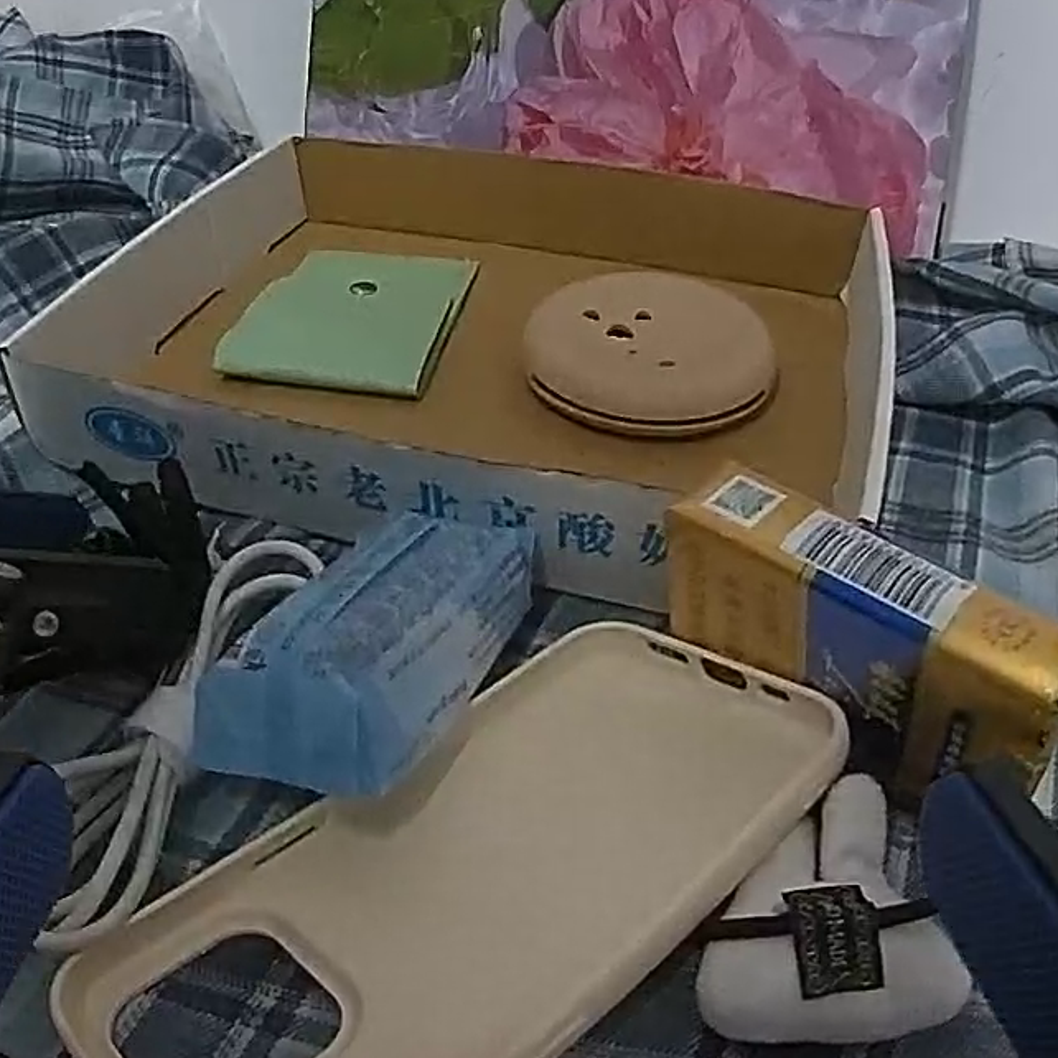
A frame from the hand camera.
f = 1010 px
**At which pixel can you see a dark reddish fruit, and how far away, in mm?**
Not in this picture

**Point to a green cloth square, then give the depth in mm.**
column 353, row 323, 342 millimetres

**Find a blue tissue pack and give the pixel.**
column 378, row 658

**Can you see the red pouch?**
No

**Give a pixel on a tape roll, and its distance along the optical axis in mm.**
Not in frame

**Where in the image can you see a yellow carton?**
column 872, row 641

